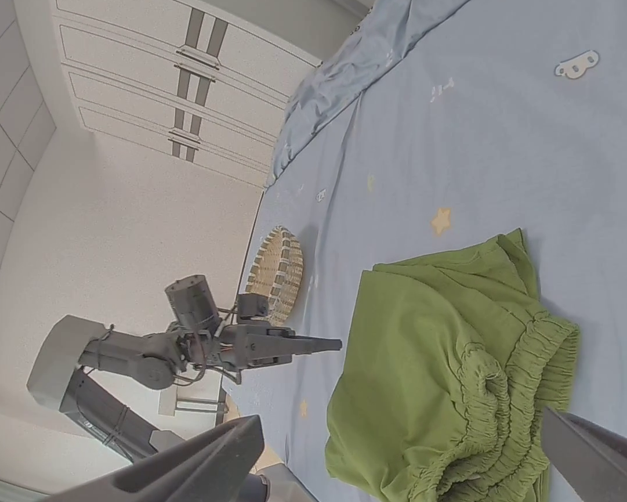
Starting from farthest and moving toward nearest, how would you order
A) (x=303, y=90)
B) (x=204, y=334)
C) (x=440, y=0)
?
(x=303, y=90), (x=440, y=0), (x=204, y=334)

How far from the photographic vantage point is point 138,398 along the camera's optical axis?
3.026m

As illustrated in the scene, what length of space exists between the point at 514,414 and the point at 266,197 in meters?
1.432

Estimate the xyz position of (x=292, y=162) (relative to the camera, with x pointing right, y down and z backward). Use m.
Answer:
(-0.091, -0.352, -1.214)

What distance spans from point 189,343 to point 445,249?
0.345 metres

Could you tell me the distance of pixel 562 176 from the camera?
0.666 ft

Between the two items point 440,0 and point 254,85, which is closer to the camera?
point 440,0

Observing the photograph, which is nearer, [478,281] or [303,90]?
[478,281]

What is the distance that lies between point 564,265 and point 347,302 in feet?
1.121

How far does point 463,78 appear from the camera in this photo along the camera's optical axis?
377 millimetres

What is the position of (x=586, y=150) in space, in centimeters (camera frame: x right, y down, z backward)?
(22.9, -9.5, -18.5)

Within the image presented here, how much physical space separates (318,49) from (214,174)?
165.1 cm

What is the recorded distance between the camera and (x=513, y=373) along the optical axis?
16.9cm

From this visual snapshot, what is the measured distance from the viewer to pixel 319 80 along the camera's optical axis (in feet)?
3.170

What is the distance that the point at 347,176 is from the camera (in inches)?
25.11

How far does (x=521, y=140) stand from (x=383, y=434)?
1.099 ft

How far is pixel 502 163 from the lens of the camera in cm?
27.4

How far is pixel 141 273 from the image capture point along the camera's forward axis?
117.06 inches

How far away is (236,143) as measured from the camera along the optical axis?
2.151m

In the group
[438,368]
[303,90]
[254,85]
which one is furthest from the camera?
[254,85]

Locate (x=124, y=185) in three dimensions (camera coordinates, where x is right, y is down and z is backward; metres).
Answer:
(-1.811, -0.620, -2.723)

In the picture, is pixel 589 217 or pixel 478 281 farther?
pixel 478 281

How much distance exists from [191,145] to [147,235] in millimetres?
1118
